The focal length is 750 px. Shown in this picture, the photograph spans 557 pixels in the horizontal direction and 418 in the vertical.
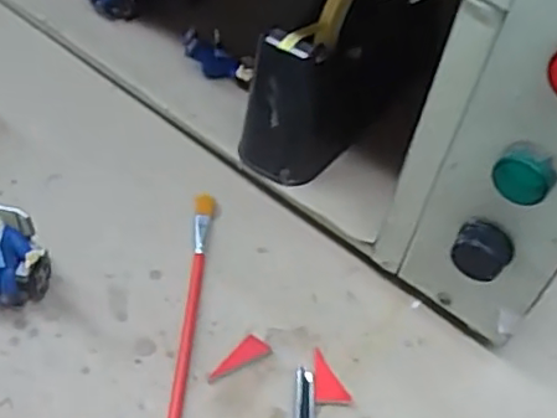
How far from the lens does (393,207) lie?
457 mm

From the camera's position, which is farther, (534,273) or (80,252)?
(80,252)

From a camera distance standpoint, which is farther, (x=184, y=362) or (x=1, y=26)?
(x=1, y=26)

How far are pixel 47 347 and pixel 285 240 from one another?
0.568 feet

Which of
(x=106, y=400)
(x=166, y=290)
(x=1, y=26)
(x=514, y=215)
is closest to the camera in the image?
(x=514, y=215)

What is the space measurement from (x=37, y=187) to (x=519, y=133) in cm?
34.8

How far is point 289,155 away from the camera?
1.672 ft

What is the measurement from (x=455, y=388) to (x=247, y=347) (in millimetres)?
131

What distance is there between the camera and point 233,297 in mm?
499

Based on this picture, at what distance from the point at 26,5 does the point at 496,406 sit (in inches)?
20.57

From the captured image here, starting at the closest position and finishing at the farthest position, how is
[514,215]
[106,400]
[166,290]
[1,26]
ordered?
1. [514,215]
2. [106,400]
3. [166,290]
4. [1,26]

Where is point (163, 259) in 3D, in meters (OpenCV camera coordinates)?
(-0.078, 0.035, 0.511)

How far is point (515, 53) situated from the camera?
32.6 centimetres

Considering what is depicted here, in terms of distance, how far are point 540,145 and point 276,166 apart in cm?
20.8

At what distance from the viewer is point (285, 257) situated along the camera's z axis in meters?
0.52

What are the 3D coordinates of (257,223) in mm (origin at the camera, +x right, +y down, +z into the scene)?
(-15, 11, 535)

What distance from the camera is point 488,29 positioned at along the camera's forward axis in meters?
0.33

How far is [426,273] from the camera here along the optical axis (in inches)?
18.49

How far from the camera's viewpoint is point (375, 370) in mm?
466

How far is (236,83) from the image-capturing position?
604 millimetres

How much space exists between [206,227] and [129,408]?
0.443 ft

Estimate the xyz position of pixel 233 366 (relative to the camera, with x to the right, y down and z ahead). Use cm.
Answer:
(-2.8, 9.8, 46.4)

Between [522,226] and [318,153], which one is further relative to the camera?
[318,153]
